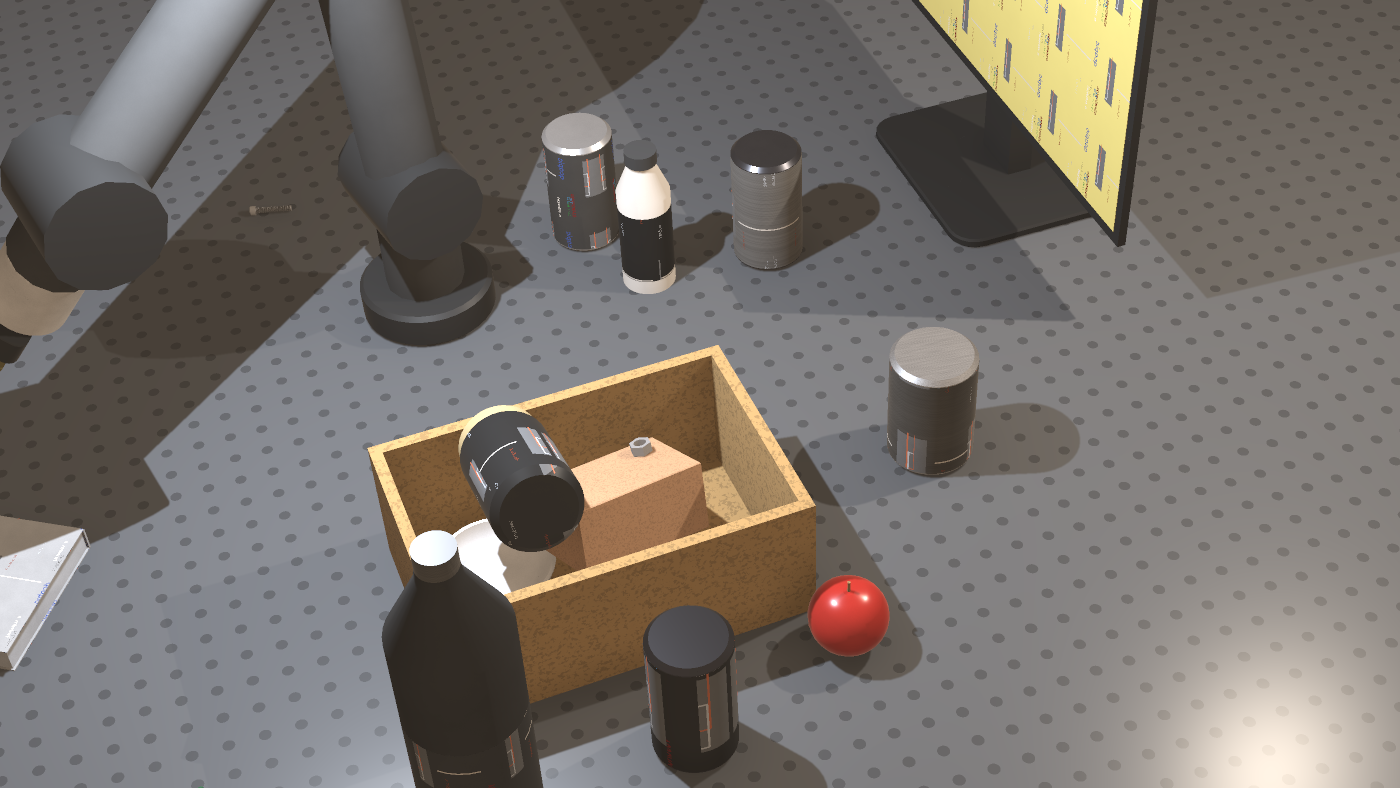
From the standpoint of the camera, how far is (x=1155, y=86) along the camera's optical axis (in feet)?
6.94

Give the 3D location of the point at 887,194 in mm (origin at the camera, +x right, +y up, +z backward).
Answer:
(186, 198, -2002)

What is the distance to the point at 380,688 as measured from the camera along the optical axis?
1.57 metres

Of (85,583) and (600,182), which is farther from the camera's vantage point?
(600,182)

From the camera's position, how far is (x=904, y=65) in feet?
7.10

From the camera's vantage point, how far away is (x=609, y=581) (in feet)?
4.92

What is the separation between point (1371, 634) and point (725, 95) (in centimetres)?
90.4

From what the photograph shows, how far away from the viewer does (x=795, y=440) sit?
1.76 metres

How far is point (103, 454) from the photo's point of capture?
1.78 meters

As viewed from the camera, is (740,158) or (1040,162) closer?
(740,158)

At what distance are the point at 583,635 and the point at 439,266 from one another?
0.46 meters

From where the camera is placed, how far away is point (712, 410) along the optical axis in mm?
1704

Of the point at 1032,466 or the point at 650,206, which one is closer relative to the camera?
the point at 1032,466

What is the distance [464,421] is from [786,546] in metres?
0.28

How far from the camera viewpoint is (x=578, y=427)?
1.66m

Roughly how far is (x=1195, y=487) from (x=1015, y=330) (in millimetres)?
241

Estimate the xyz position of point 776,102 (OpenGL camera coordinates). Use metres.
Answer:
(0.081, 0.307, -2.124)
